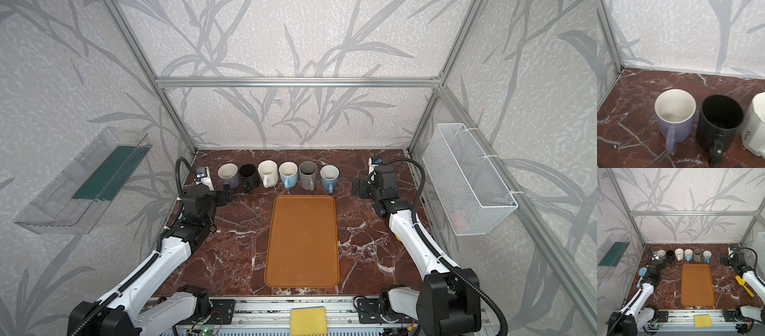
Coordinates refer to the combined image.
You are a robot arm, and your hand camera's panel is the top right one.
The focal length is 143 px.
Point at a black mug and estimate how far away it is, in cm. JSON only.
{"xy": [717, 133], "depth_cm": 25.5}
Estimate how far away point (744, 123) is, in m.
0.297
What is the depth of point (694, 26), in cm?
44.8
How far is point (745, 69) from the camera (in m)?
0.499
